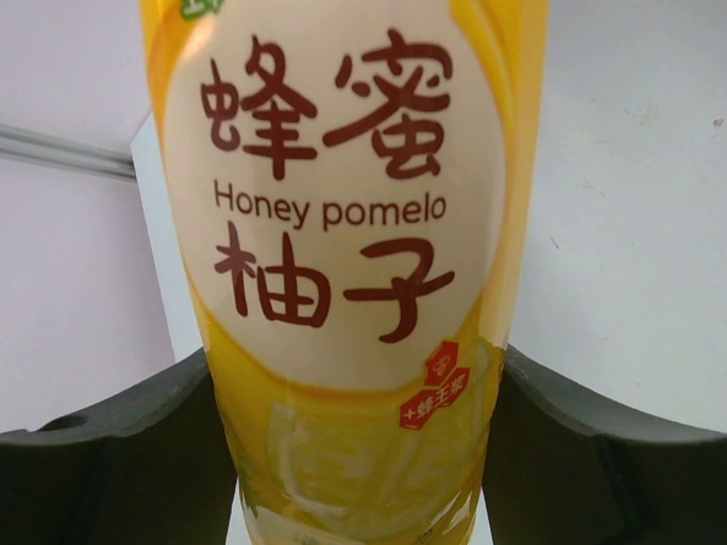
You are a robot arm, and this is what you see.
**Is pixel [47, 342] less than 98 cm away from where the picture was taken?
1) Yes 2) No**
1

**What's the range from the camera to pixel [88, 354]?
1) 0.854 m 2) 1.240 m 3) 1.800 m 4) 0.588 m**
4

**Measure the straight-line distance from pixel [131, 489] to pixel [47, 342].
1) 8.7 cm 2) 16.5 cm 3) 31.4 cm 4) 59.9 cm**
4

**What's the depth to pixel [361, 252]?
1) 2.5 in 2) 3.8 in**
1

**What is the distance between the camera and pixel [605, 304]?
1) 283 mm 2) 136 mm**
1

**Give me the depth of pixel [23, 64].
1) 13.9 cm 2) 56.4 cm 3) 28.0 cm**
2

